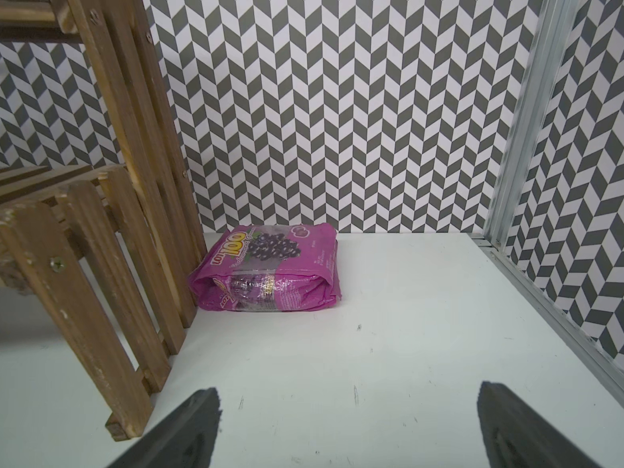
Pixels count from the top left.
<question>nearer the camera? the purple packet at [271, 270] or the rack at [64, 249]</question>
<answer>From the camera's viewpoint, the closer of the purple packet at [271, 270] and the rack at [64, 249] is the rack.</answer>
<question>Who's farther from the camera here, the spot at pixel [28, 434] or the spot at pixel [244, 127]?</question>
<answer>In this photo, of the spot at pixel [28, 434] and the spot at pixel [244, 127], the more distant one is the spot at pixel [244, 127].</answer>
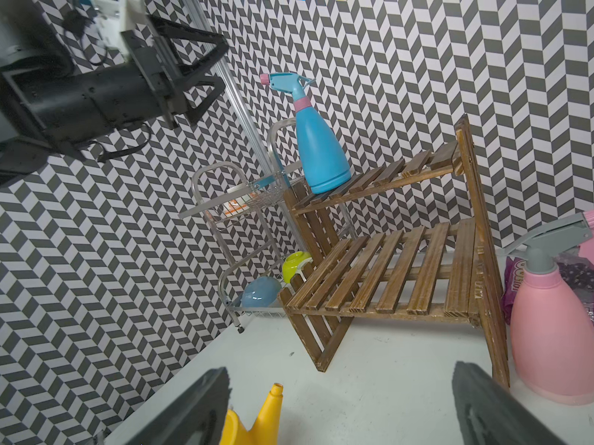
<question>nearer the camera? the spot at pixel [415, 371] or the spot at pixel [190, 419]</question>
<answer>From the camera's viewpoint, the closer of the spot at pixel [415, 371] and the spot at pixel [190, 419] is the spot at pixel [190, 419].</answer>
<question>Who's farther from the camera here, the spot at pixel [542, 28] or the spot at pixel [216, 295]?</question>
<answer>In this photo, of the spot at pixel [542, 28] and the spot at pixel [216, 295], the more distant one is the spot at pixel [216, 295].</answer>
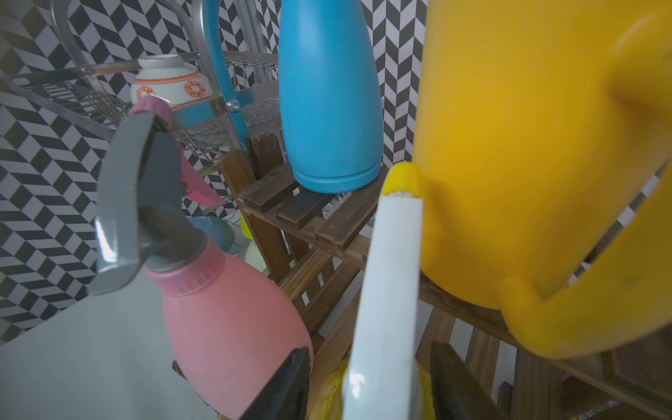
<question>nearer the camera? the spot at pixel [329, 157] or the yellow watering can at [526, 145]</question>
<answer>From the camera's viewpoint, the closer of the spot at pixel [329, 157] and the yellow watering can at [526, 145] is the yellow watering can at [526, 145].</answer>
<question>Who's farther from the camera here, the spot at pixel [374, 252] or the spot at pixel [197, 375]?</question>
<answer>In this photo, of the spot at pixel [374, 252] and the spot at pixel [197, 375], the more distant one is the spot at pixel [197, 375].</answer>
